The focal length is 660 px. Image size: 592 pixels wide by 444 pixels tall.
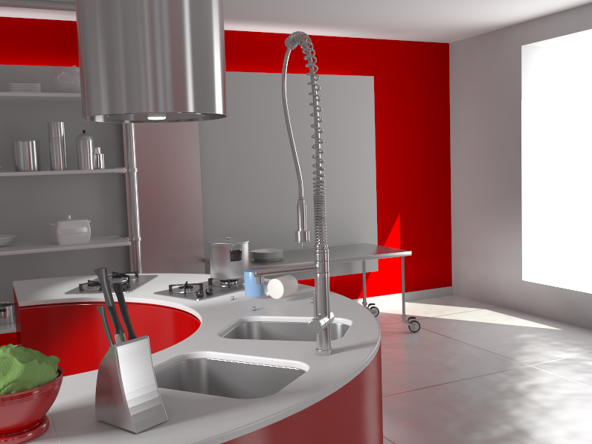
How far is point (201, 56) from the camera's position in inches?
109

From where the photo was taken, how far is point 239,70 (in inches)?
228

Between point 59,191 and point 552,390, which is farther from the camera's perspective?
point 59,191

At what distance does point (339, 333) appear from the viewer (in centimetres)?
231

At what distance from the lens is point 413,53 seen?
21.5 ft

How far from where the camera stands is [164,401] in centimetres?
153

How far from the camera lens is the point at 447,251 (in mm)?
6892

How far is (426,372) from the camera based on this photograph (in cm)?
444

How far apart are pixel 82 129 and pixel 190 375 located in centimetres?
349

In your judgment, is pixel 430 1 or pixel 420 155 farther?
pixel 420 155

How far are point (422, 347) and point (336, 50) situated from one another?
2.88 meters

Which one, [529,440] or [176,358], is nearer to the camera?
[176,358]

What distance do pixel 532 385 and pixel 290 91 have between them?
10.1 ft

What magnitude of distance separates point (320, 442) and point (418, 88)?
5.50 meters

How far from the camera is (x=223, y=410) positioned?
4.81 ft

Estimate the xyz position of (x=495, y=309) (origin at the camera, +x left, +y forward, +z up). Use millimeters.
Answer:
(-1876, 6193, -824)

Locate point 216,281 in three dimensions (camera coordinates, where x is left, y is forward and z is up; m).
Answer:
(0.37, 3.05, -0.28)

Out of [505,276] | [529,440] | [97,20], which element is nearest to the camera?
[97,20]

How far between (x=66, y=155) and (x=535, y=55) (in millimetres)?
4113

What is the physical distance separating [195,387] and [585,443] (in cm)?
225

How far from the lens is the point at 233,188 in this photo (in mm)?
5516

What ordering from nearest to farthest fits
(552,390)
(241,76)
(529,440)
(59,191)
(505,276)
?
(529,440) < (552,390) < (59,191) < (241,76) < (505,276)

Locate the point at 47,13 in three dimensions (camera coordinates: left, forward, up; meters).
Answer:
(1.85, 4.92, 1.55)
